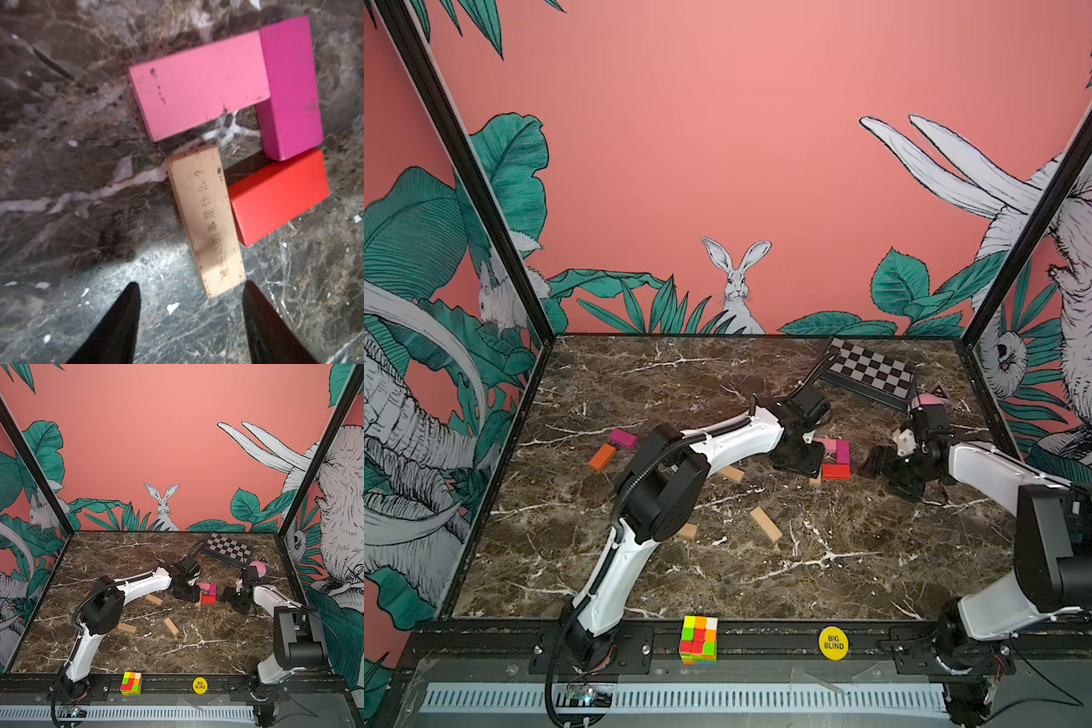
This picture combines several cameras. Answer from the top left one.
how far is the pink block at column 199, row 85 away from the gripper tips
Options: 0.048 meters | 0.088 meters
0.088 meters
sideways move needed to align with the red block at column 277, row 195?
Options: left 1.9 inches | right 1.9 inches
right 1.9 inches
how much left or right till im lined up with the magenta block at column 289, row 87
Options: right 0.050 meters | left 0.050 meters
right 0.050 meters
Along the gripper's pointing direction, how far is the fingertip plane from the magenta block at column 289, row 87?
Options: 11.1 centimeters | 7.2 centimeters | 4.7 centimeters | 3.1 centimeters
4.7 centimeters
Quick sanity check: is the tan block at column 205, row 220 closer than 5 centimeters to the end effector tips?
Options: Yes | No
Yes
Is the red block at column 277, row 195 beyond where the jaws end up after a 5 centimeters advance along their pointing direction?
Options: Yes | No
No
